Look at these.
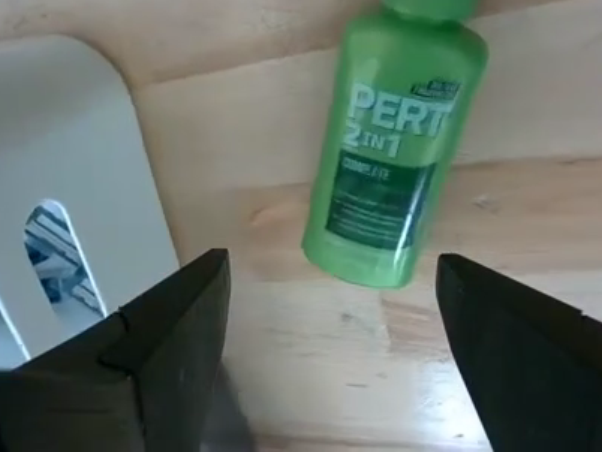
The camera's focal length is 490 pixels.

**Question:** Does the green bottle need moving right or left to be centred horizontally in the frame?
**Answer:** left

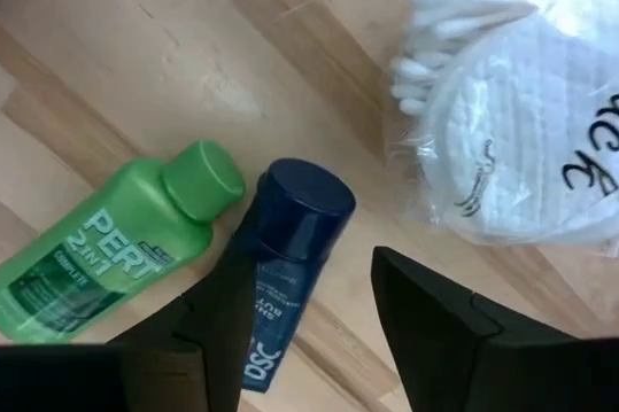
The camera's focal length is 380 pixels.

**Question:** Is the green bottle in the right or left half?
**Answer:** left

